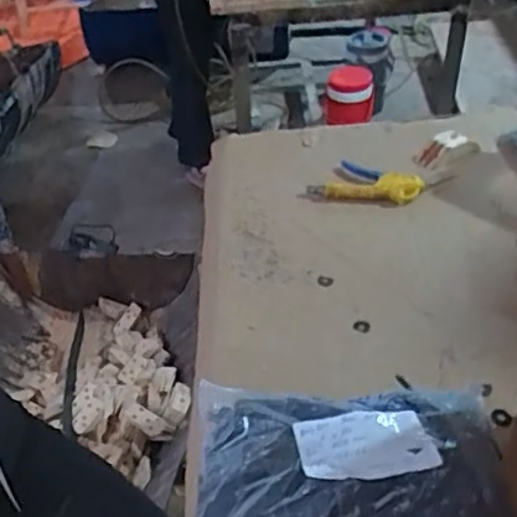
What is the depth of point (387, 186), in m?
0.961
